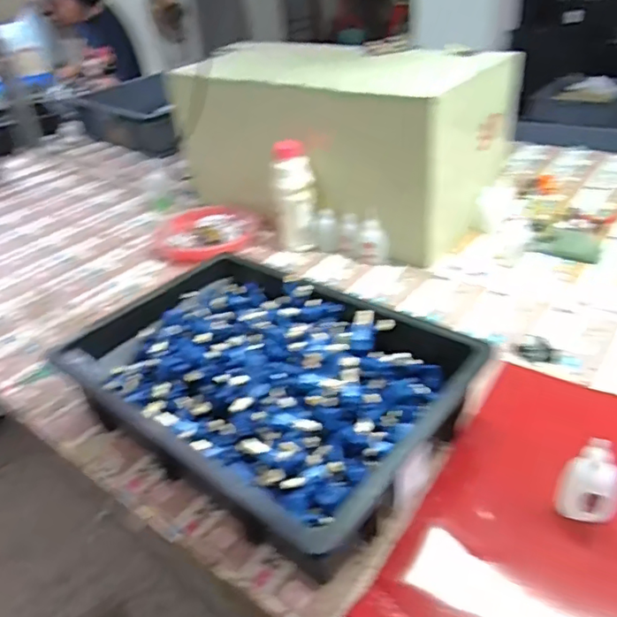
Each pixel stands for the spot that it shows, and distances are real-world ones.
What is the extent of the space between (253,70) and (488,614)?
2.857ft

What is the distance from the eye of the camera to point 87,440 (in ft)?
2.182

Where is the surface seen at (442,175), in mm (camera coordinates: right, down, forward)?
(209, -207, 859)

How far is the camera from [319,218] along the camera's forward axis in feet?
3.184

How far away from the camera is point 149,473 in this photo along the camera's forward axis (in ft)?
2.012

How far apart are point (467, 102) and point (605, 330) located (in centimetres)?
38.7

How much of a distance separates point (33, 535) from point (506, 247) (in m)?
1.277

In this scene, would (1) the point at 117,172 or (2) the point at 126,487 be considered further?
(1) the point at 117,172

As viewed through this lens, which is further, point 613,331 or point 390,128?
point 390,128

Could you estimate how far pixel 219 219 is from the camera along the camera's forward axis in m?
1.084

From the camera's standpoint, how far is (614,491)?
48.8 cm

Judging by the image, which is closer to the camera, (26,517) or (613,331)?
(613,331)

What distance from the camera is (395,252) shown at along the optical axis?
92.1cm

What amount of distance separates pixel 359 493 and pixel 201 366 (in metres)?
0.274

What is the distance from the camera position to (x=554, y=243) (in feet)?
3.001

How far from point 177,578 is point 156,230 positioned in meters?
0.783

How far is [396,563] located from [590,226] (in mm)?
720

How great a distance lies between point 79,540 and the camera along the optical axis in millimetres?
1303

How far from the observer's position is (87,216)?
48.58 inches

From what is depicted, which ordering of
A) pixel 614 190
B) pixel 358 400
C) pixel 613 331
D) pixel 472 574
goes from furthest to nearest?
pixel 614 190 > pixel 613 331 > pixel 358 400 > pixel 472 574

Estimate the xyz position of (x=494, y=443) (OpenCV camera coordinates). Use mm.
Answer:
(200, 145, 591)

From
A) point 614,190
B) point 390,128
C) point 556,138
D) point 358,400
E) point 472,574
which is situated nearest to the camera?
point 472,574

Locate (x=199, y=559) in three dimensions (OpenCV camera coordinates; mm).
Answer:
(-102, 234, 515)
